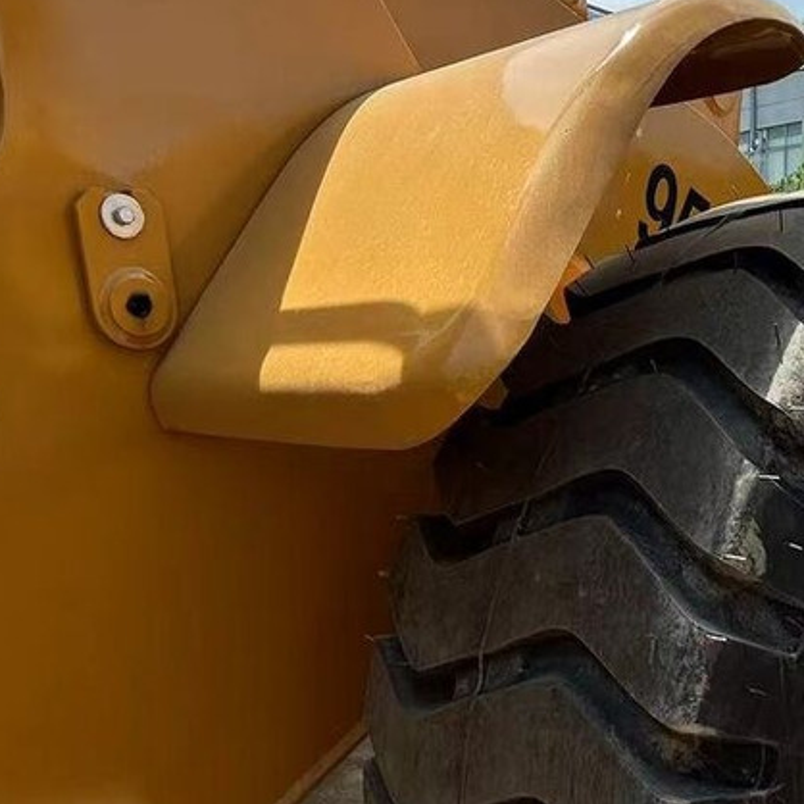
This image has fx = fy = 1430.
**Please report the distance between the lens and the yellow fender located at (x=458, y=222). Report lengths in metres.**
~1.869 m

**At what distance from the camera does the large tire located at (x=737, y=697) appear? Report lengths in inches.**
~75.5 in

